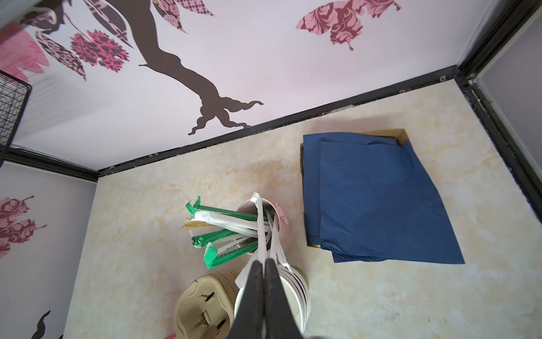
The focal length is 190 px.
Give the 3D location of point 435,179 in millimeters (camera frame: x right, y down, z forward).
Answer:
(344, 31, 381)

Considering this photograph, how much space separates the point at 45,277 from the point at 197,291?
23.45 inches

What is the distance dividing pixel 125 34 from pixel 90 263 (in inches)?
24.65

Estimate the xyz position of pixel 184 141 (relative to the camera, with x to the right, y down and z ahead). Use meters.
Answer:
(-0.262, -0.066, 0.625)

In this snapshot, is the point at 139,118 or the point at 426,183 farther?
the point at 139,118

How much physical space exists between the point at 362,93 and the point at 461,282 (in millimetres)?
425

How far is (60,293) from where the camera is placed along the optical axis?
594mm

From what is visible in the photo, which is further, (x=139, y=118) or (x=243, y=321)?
(x=139, y=118)

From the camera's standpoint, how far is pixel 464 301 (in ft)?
1.036

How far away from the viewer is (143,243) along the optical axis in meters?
0.547

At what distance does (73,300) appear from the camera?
0.557 meters

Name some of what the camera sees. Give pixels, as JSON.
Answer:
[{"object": "thin white paper-wrapped straw", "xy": [260, 229]}]

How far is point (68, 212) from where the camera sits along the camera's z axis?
2.126 feet

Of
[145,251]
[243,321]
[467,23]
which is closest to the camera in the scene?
[243,321]

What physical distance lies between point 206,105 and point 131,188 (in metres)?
0.379

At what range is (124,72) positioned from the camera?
395mm

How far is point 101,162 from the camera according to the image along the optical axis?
0.681m

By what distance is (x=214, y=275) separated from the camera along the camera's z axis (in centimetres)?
34.1
